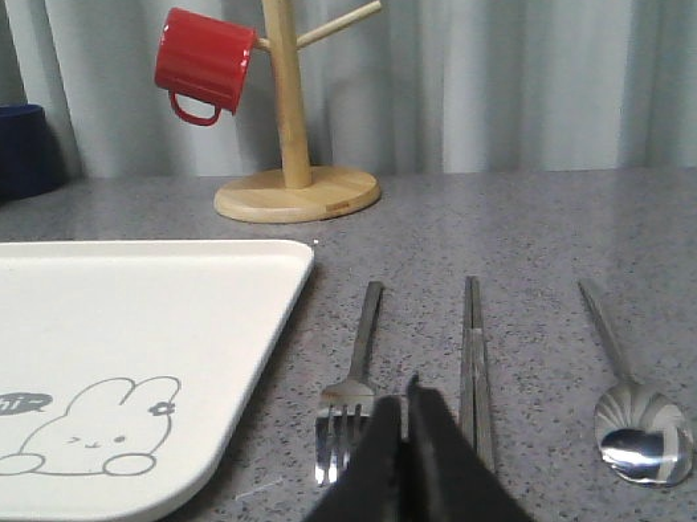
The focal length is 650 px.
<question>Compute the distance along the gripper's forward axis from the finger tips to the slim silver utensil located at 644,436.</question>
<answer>11.8cm</answer>
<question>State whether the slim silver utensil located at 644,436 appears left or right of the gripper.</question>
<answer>Right</answer>
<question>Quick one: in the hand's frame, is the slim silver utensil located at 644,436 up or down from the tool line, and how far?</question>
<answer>Down by 8.2cm</answer>
